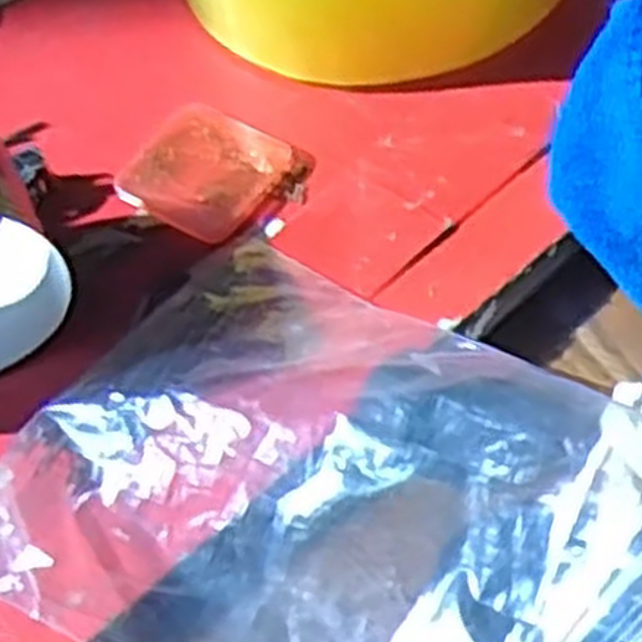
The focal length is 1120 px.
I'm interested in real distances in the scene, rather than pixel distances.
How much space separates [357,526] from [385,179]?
0.336 feet

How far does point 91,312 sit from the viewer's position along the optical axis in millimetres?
284

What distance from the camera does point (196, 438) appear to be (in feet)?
0.800

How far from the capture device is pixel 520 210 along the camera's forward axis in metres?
0.283

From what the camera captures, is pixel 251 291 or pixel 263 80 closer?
pixel 251 291

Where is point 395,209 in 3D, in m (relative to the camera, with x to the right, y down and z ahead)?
(0.020, -0.028, 0.290)

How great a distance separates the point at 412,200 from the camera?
0.949 ft

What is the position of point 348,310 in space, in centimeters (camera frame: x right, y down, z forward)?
(0.7, -0.2, 26.8)

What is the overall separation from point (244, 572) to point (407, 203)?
105mm

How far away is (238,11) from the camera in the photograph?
318 millimetres

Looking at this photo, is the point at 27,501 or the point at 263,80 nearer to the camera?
the point at 27,501

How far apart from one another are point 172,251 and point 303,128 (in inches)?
2.02

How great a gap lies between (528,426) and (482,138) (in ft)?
0.334

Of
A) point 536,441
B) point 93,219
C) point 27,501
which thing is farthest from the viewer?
point 93,219

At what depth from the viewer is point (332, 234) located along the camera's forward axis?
0.952ft

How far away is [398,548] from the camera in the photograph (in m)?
0.232

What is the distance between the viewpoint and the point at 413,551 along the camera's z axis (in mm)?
231

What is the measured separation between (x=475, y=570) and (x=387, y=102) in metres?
0.142

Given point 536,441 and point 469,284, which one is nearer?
point 536,441

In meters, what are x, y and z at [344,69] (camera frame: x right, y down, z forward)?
(0.007, -0.068, 0.311)

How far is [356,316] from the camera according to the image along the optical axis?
26.5cm

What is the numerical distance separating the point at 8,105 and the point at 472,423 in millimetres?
171

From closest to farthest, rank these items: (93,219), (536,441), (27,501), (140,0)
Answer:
(536,441) < (27,501) < (93,219) < (140,0)
